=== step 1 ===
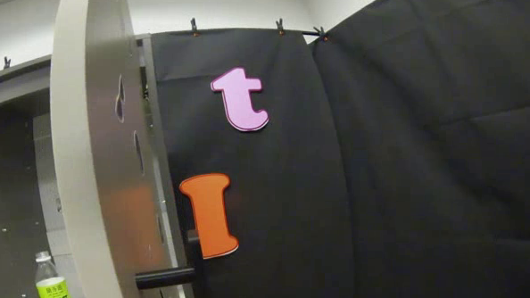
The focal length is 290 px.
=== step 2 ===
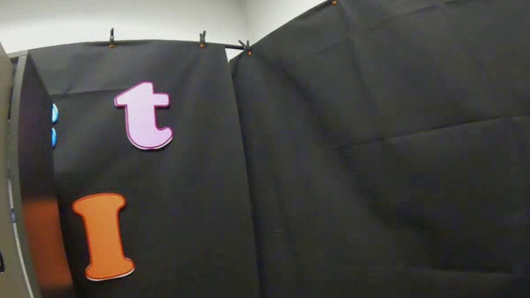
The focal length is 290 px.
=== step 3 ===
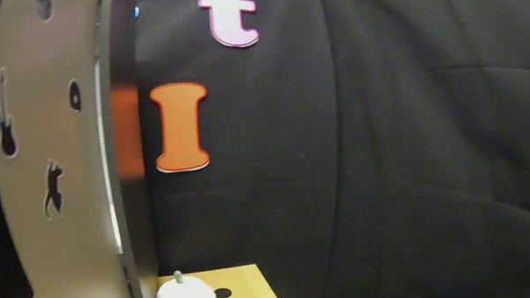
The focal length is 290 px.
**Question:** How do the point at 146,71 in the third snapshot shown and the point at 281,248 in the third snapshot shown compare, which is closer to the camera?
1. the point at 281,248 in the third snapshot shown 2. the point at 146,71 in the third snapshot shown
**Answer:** 2. the point at 146,71 in the third snapshot shown

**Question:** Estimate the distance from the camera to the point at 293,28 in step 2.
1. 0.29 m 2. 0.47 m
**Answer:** 2. 0.47 m

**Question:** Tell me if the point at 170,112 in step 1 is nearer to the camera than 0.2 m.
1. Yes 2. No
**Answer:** 2. No

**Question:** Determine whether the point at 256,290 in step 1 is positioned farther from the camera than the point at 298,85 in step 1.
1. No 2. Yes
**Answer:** 1. No

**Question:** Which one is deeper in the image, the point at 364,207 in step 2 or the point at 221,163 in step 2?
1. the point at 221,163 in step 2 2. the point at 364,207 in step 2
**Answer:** 1. the point at 221,163 in step 2

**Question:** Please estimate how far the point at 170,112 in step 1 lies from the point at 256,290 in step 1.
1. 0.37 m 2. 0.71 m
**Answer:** 1. 0.37 m

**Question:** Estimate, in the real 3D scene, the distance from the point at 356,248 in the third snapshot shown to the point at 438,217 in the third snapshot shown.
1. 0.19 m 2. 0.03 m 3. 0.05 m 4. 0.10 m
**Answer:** 1. 0.19 m

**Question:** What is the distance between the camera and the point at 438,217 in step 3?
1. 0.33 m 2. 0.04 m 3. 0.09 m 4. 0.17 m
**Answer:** 1. 0.33 m

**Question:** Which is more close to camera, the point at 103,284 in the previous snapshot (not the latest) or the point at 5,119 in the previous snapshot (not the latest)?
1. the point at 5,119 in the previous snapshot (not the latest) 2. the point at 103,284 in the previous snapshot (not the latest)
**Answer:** 1. the point at 5,119 in the previous snapshot (not the latest)

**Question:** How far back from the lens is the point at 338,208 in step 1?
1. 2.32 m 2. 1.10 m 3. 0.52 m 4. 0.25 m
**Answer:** 3. 0.52 m

